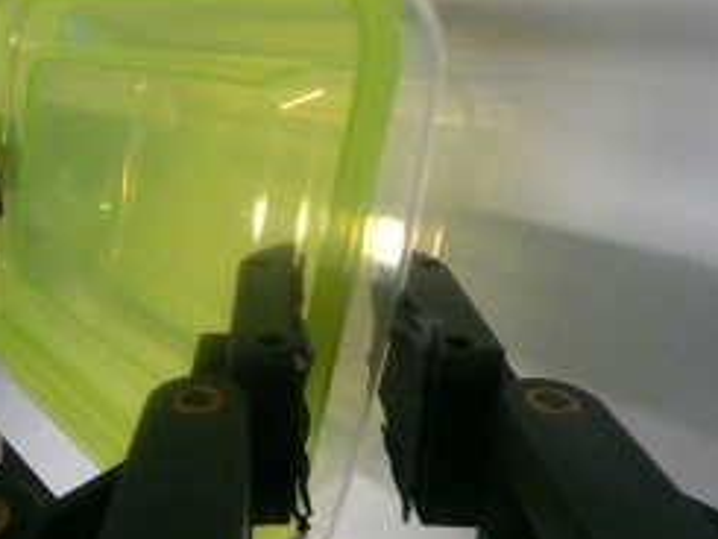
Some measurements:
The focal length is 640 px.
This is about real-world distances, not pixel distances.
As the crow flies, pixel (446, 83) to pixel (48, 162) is 0.11 meters.
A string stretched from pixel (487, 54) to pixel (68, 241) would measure 0.13 meters.
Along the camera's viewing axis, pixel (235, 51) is 0.14 meters out.
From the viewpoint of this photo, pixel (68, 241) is 0.18 meters away.
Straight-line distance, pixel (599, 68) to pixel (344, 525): 0.11 meters.
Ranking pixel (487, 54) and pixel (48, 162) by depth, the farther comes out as pixel (48, 162).
